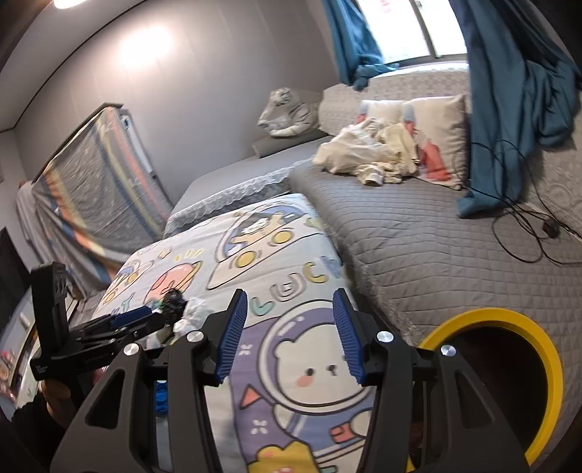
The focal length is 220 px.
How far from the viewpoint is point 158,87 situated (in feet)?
5.408

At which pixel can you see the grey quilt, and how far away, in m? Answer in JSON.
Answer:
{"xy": [418, 236], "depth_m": 0.522}

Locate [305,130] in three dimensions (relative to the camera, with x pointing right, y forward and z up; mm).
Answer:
(142, 2000, 1027)

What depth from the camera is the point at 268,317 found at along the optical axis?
309 millimetres

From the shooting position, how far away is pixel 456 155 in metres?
0.623

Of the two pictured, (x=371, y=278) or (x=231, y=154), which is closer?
(x=371, y=278)

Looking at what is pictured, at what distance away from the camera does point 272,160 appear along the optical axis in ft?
5.852

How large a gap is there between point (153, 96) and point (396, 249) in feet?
8.391

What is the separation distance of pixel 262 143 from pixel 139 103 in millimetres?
1486

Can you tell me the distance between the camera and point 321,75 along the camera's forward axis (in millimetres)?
1990

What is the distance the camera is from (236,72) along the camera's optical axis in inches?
71.06

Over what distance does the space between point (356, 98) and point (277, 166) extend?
81.2cm

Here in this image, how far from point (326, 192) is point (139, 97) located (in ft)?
7.545

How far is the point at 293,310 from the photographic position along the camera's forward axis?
30.9cm

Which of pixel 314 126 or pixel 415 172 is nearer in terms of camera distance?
pixel 415 172

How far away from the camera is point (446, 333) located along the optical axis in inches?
8.36

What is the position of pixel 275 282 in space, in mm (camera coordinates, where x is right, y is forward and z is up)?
(-26, 370, -76)

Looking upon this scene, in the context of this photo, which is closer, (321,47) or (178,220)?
(178,220)

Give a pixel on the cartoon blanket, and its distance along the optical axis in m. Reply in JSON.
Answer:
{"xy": [283, 246], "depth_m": 0.450}
